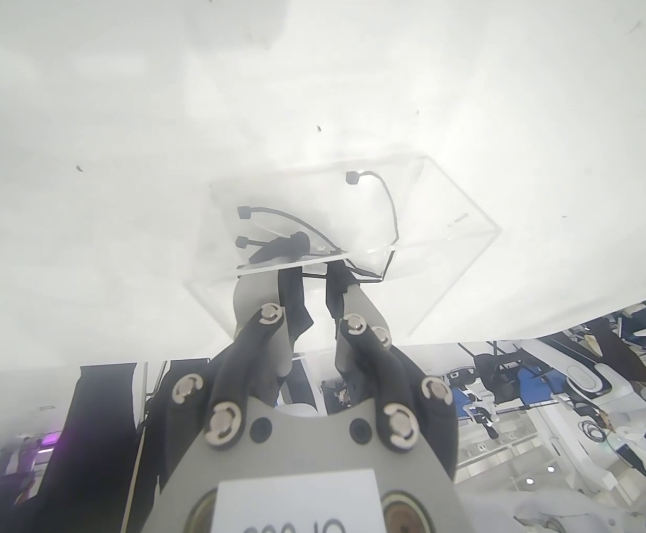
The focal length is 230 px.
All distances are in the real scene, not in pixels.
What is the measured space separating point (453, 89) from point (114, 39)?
9.6 cm

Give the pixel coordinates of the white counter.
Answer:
(149, 123)

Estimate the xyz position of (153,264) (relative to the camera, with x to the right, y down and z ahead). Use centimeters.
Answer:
(-8.4, -0.1, 11.0)

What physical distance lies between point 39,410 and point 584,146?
3969mm

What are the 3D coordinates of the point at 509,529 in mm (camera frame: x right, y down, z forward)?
(281, 398, 366)

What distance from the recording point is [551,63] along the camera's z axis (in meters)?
0.079

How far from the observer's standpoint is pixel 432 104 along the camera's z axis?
8.1 centimetres

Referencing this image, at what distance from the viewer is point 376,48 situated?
0.214 ft

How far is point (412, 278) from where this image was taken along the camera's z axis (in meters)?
0.179

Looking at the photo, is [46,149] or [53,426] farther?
[53,426]

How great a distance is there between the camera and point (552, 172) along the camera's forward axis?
121 mm

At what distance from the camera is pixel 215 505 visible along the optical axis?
4.8 cm

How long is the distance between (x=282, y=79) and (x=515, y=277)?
251mm

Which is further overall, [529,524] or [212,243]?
[529,524]

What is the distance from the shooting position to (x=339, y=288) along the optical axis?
11.2cm

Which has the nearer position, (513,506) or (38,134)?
(38,134)

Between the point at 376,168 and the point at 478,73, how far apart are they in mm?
41

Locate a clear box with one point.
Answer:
[450, 237]

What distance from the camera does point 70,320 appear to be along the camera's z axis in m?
0.131
